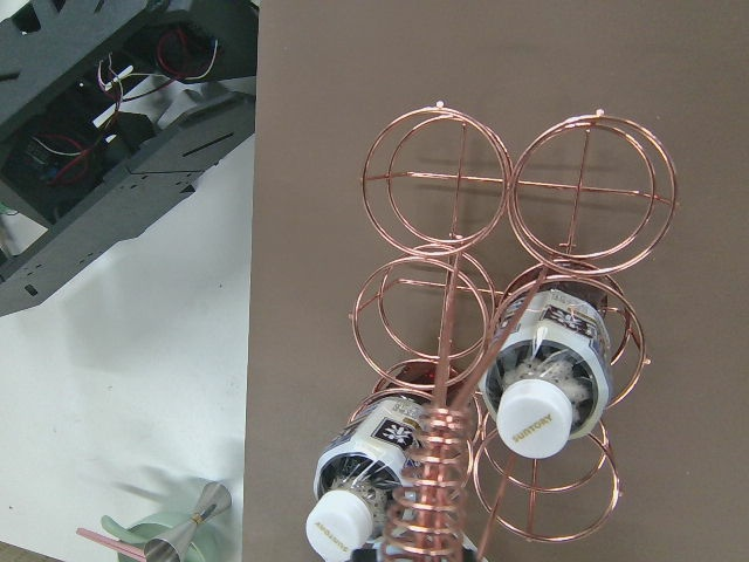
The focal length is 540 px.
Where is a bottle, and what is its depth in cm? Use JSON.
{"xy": [570, 365], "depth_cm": 27.2}
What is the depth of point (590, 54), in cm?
39.2
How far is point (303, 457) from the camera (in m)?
0.527
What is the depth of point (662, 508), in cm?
45.2
